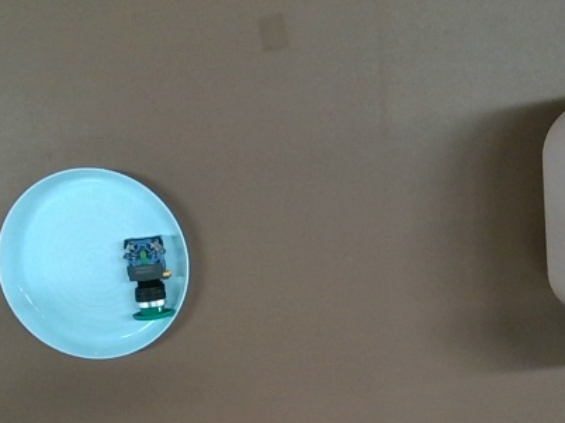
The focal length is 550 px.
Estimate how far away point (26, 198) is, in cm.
51.0
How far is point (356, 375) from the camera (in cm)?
55.2
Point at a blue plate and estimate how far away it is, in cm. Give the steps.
Position in the image: (61, 266)
Endpoints: (93, 169), (93, 357)
Apparent size = 357 - 169 = 188 px
Real size: about 18.3 cm
Distance = focal length * real size / apparent size = 550 * 18.3 / 188 = 53.5 cm
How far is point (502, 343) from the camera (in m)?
0.539
